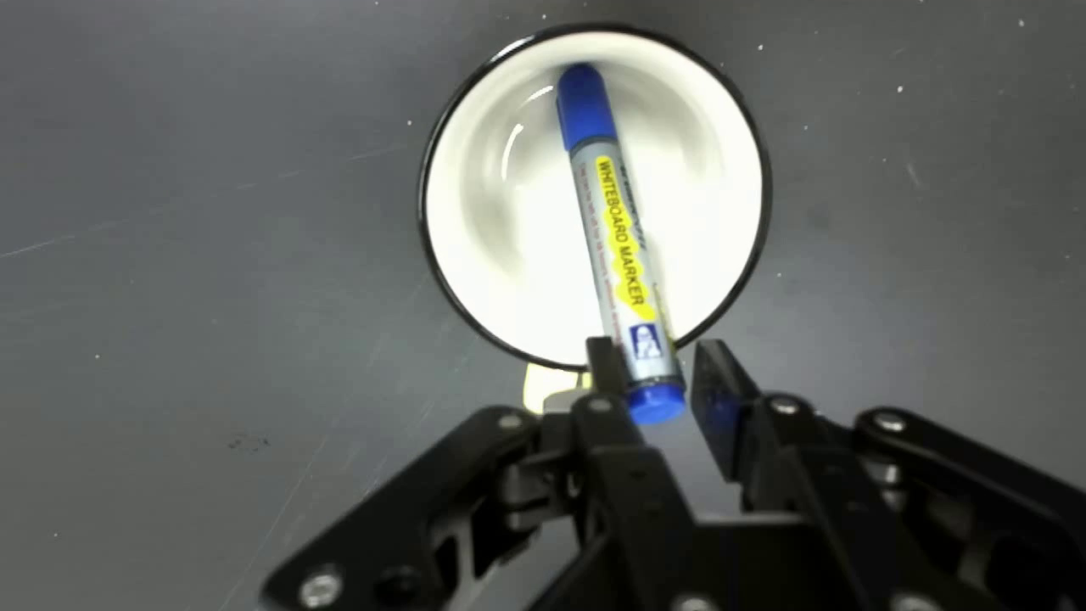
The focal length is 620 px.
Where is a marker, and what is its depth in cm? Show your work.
Pixel: (618, 232)
Opposite edges: (588, 251), (643, 236)
Span in pixels = sqrt((643 - 588)^2 + (251 - 236)^2) = 57 px
Real span ≈ 1.6 cm
Depth = focal length * real span / span in pixels = 620 * 1.6 / 57 = 17.4 cm
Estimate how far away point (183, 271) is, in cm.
26.8
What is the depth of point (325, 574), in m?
0.08
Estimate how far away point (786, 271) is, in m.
0.26
